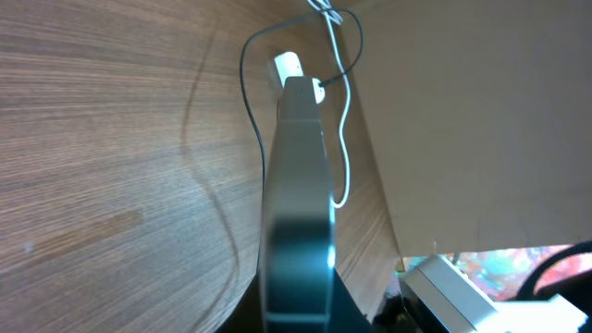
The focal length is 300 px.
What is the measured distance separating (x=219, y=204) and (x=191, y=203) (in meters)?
0.040

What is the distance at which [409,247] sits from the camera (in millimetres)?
922

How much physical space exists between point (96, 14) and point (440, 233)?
0.912 metres

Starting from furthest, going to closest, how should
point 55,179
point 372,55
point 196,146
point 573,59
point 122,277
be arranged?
point 372,55
point 573,59
point 196,146
point 122,277
point 55,179

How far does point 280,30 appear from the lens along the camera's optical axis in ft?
1.895

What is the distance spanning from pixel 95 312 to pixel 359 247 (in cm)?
55.1

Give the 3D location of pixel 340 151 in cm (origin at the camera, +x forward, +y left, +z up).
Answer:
(70.3, -10.3, 3.7)

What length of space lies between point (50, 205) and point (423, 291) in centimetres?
26.0

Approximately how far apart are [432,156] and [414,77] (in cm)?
22.6

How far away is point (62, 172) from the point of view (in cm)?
23.3

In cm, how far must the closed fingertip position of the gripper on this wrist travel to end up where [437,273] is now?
8.5

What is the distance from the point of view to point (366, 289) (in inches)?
26.72

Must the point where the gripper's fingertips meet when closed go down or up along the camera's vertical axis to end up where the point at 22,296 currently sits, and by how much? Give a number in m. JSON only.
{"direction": "down", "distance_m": 0.054}

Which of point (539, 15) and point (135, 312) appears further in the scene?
point (539, 15)

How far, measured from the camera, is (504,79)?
2.385 feet

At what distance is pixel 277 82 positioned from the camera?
0.534 meters

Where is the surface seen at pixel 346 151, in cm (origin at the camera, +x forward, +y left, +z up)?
(73.6, -12.1, 3.9)

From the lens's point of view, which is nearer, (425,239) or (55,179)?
(55,179)

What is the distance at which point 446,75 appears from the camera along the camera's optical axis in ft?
2.575

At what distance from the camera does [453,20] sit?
0.760m

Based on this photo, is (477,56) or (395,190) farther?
(395,190)

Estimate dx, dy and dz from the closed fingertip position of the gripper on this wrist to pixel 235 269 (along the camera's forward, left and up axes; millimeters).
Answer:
(268, 74, -91)

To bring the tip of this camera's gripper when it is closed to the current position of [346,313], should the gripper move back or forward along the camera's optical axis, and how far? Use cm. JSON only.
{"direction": "back", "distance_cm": 3.5}

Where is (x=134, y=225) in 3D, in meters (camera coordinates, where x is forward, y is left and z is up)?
(0.273, 0.149, -0.053)

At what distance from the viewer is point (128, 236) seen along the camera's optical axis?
266 millimetres

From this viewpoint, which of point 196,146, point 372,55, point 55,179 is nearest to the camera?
point 55,179

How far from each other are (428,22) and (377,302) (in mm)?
728
